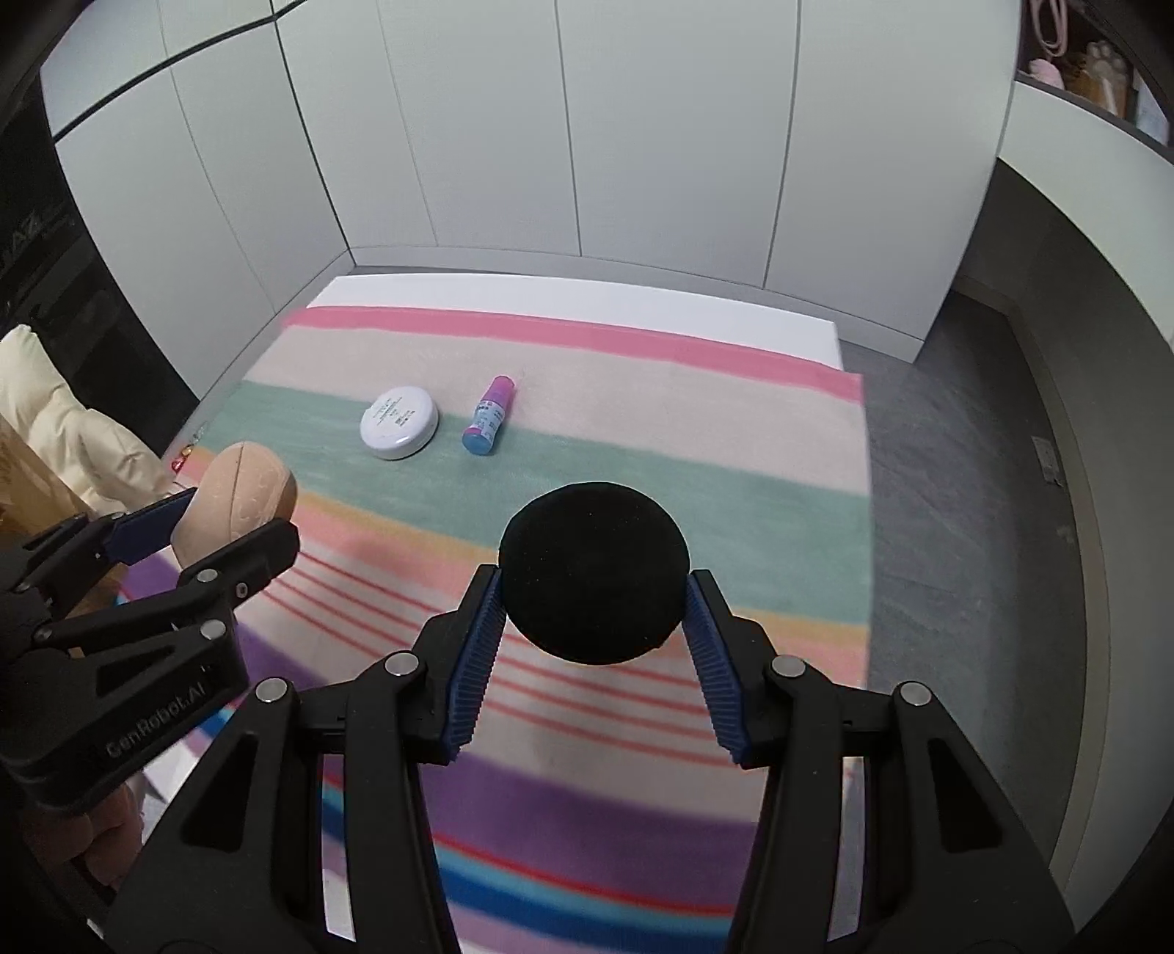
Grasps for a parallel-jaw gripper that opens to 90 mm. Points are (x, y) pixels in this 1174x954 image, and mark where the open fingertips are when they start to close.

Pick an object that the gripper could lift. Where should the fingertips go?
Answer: [[357, 457], [448, 398]]

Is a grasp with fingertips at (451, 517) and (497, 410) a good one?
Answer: No

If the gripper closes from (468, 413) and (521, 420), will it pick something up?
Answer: Yes

